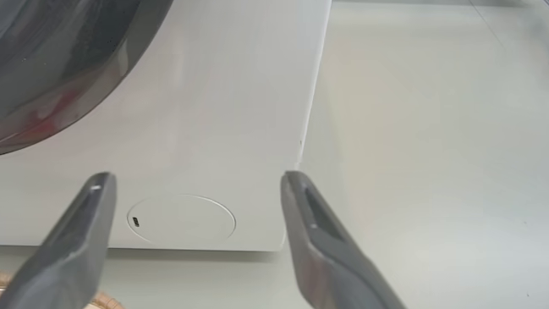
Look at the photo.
Find the distance between the point at x=256, y=233 and the camera. -> 17.3 inches.
Of the point at x=231, y=162 and the point at x=242, y=279, which one is farther from the camera? -> The point at x=242, y=279.
Find the depth of the point at x=100, y=141. -> 13.0 inches.
How long would a straight line from the point at x=231, y=162 to the point at x=100, y=141 be? -> 4.4 inches.
How far away does the point at x=206, y=45 sit from the point where this was shot? -> 11.1 inches.
For the point at x=221, y=172 and the point at x=482, y=135, whose distance to the camera is larger? -> The point at x=482, y=135.
